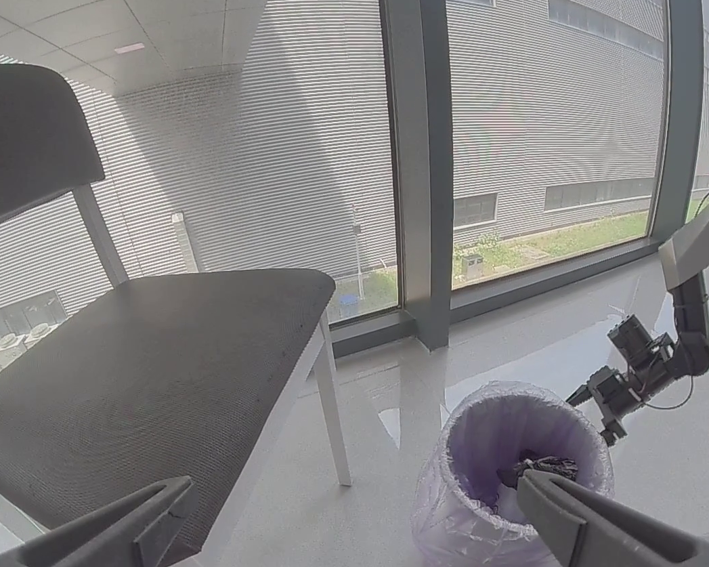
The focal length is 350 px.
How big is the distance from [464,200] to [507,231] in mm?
218

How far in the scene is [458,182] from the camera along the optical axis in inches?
38.15

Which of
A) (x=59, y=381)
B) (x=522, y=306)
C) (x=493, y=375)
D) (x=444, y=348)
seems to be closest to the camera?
(x=59, y=381)

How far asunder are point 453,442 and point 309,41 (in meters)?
0.836

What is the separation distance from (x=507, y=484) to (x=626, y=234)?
1.483m

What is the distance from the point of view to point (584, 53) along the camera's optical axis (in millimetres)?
936

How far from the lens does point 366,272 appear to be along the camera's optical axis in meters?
0.983

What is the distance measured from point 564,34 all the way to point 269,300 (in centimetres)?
123.0

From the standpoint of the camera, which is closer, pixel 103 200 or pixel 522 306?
pixel 103 200

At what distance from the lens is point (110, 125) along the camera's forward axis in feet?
2.039

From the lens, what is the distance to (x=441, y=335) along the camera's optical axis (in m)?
0.959

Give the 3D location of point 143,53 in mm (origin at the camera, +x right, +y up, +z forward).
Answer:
(-443, 496, 602)

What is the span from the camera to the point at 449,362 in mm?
913

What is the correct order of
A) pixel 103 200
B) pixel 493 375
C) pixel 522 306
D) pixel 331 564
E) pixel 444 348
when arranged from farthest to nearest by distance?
pixel 522 306, pixel 444 348, pixel 493 375, pixel 103 200, pixel 331 564

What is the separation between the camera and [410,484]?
1.978 feet

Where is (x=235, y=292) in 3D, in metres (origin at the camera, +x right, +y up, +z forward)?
(-0.138, -0.010, 0.396)

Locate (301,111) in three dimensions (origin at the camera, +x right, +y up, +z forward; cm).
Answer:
(-12.1, 39.5, 76.0)

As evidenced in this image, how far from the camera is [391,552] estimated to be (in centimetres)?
48.2

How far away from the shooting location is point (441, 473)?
383 mm

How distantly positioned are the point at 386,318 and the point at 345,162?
453mm

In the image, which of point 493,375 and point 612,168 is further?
point 612,168

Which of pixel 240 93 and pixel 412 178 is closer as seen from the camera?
pixel 240 93

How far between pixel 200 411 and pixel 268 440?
6.7 centimetres
